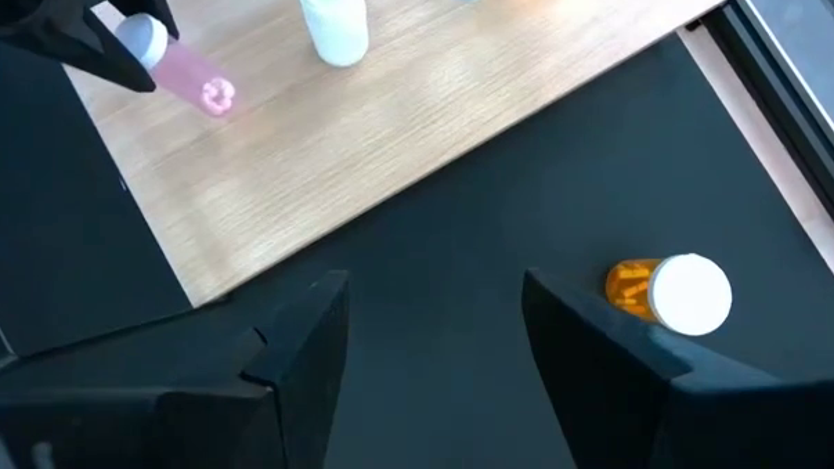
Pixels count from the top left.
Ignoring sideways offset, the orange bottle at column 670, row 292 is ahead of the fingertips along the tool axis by 12.5 centimeters.
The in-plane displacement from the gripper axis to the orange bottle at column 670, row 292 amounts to 13.9 centimeters to the right and 7.0 centimeters down.
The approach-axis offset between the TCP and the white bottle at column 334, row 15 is 14.8 centimeters.
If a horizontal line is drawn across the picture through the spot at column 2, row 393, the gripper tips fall above it.
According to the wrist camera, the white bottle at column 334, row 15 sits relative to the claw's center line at 7.3 centimeters up.
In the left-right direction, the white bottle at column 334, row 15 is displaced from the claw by 4.5 centimeters to the left.
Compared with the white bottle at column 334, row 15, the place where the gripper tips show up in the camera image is lower.
